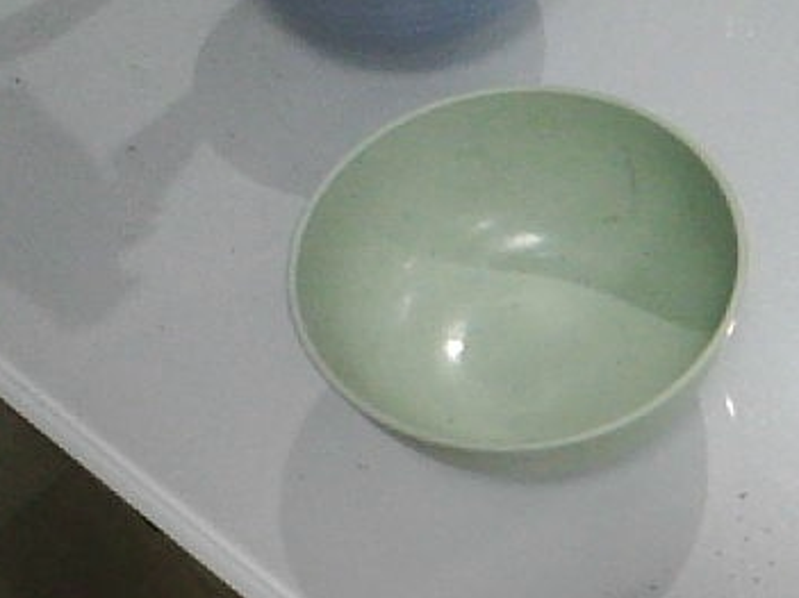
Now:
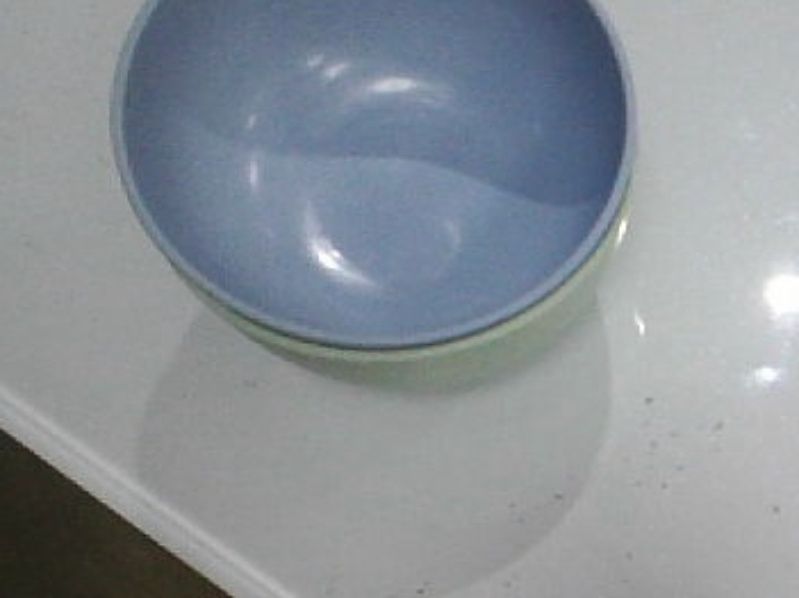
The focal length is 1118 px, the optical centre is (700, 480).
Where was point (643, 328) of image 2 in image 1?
[739, 428]
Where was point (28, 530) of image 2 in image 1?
[112, 588]
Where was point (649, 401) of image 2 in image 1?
[743, 497]
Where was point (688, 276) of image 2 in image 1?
[783, 377]
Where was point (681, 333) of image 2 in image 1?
[775, 432]
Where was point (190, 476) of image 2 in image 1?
[305, 556]
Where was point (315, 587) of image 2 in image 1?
out of view
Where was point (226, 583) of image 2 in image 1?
out of view
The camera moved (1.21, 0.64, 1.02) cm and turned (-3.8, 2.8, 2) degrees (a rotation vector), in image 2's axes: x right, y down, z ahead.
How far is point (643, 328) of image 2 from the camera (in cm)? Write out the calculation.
Match in image 1: (739, 428)
Lens distortion: small
Corrected for the turn = (739, 428) rotated by (3.8, -2.8, -2) degrees = (681, 353)
Disparity in x = 681 - 643 = 38 px
Pixels from centre = 681 - 700 = -19 px
Depth = (focal length * move right - pixels from centre * move ahead) / disparity = (1118 * 1.21 - (-19) * 1.02) / 38 = (1352.78 - (-19.38)) / 38 = 1372.16 / 38 = 36.1 cm
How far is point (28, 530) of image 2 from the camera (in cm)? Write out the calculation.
Match in image 1: (112, 588)
Lens distortion: small
Corrected for the turn = (112, 588) rotated by (3.8, -2.8, -2) degrees = (46, 537)
Disparity in x = 46 - 28 = 18 px
Pixels from centre = 46 - 700 = -654 px
Depth = (focal length * move right - pixels from centre * move ahead) / disparity = (1118 * 1.21 - (-654) * 1.02) / 18 = (1352.78 - (-667.08)) / 18 = 2019.86 / 18 = 112.2 cm
